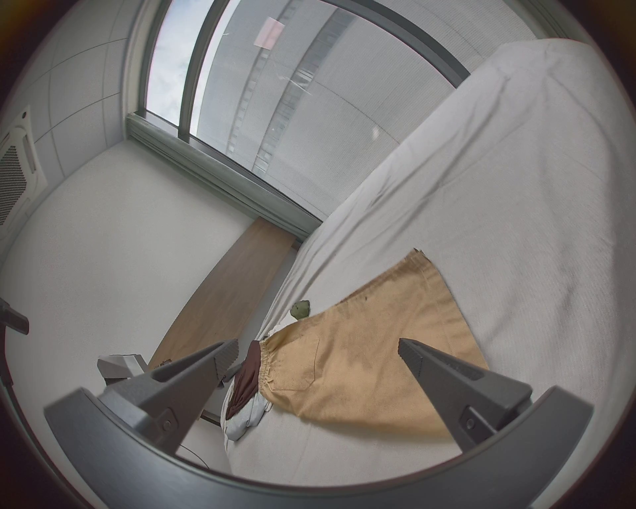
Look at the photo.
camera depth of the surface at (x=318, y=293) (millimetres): 555
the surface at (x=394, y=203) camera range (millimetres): 438
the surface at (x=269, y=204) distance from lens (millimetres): 1314
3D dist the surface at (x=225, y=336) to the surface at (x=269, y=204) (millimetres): 997
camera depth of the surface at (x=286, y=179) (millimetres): 1307
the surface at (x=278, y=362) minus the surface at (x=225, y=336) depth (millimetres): -527
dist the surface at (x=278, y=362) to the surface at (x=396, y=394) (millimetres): 318
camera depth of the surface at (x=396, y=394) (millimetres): 138
